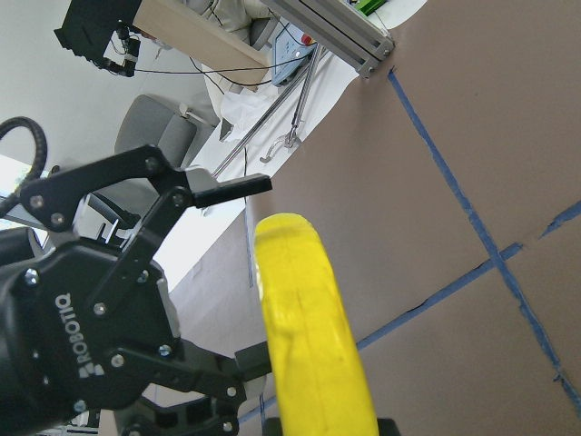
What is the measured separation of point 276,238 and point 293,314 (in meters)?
0.03

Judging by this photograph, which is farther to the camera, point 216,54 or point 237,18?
point 237,18

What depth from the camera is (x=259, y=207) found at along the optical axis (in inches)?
32.09

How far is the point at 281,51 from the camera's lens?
116.6 centimetres

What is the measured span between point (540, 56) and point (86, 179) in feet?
1.45

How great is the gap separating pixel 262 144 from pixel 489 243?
79.9 centimetres

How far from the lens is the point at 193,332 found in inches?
34.12

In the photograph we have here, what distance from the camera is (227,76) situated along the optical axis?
1.27 metres

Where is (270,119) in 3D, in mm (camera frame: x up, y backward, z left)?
(265, -1143, 59)

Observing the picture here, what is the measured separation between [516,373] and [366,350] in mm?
171

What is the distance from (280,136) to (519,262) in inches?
30.09

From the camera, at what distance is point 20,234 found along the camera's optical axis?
0.778ft

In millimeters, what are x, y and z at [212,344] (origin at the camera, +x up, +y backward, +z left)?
(-239, -785, 147)

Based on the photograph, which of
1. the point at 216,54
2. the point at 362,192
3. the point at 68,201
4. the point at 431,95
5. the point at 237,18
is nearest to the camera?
the point at 68,201

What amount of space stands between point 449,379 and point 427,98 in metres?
0.34

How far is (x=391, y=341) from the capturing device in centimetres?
45.8

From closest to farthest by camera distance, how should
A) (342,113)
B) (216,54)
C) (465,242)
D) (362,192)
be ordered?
(465,242) < (362,192) < (342,113) < (216,54)

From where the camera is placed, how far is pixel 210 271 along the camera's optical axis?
2.965 feet

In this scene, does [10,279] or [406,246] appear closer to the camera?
[10,279]

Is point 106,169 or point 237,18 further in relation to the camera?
point 237,18

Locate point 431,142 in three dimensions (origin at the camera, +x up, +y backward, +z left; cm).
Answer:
(9.0, -50.7, -16.9)

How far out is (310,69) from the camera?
98.4cm

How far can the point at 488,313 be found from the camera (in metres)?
0.38
